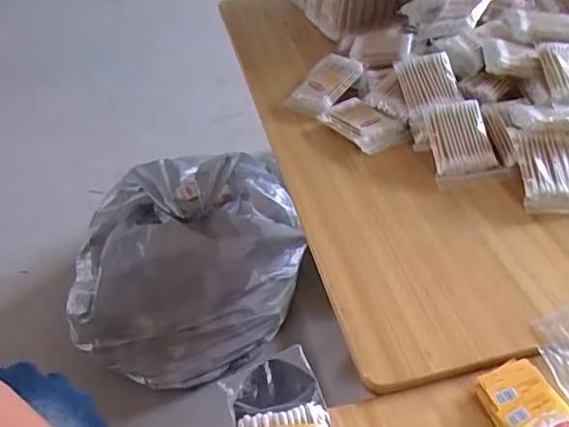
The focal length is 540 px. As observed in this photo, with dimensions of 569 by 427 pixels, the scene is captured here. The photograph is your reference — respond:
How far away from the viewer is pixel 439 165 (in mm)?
521

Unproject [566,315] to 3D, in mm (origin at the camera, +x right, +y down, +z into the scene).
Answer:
(203, 73, 389)

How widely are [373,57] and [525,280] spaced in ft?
1.121

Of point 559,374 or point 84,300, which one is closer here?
point 559,374

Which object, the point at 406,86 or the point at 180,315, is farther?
the point at 180,315

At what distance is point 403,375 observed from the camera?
1.198 feet

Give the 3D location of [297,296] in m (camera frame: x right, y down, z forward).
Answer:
(0.024, 0.156, 1.020)

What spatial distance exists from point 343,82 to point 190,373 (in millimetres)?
585

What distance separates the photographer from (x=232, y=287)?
94.9 centimetres

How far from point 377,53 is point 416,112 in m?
0.130

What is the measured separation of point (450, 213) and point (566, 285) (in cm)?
11.4

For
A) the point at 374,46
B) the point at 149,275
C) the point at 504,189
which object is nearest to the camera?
the point at 504,189

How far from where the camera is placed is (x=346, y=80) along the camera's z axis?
0.627 meters

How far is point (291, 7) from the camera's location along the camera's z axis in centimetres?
72.8

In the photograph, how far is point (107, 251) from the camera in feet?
2.994

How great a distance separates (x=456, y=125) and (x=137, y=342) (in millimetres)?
657

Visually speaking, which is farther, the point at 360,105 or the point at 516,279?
the point at 360,105

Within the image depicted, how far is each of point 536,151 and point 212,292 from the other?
0.602 metres

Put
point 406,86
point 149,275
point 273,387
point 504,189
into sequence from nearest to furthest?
point 273,387 → point 504,189 → point 406,86 → point 149,275

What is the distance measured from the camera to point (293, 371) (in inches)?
15.33

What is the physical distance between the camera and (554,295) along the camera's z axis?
1.333 feet

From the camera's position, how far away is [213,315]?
0.944 metres

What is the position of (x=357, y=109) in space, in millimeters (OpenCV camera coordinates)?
(82, -116, 602)
